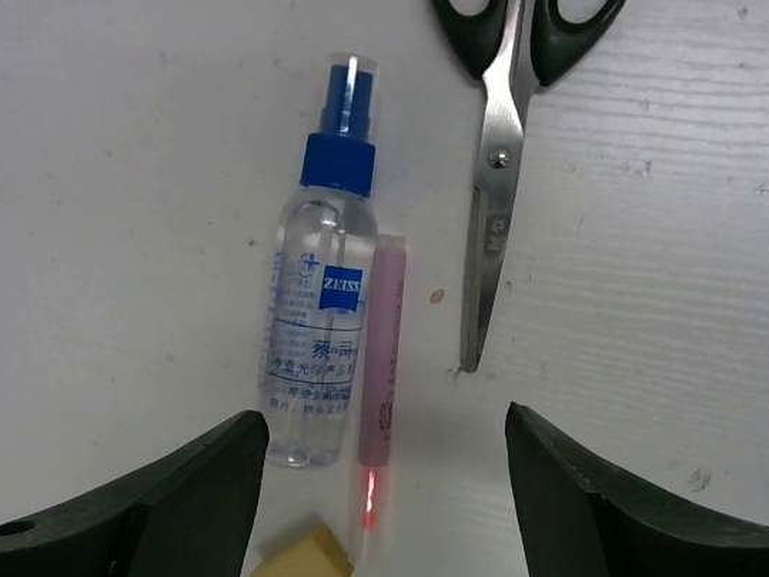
Find: distance between gripper tips and the pen at (388, 277). In mm, please. Leave out the unit.
Answer:
63
Must the jaws be moved left so they line up with the scissors at (518, 46)? Write 1 for yes and 0 for no.
Answer:
0
Robot, how far forward along the tool axis is the scissors at (518, 46) from your fingertips, in mm? Leave out the unit.
Answer:
104
If I wanted my jaws lined up with the blue-capped bottle at (327, 227), how far would I slide sideways, in mm? Leave out the unit. Count right as positive.
Answer:
-18
Estimate how much forward motion is left before the fingertips draw even with the blue-capped bottle at (327, 227). In mm, please. Leave out the unit.
Answer:
58
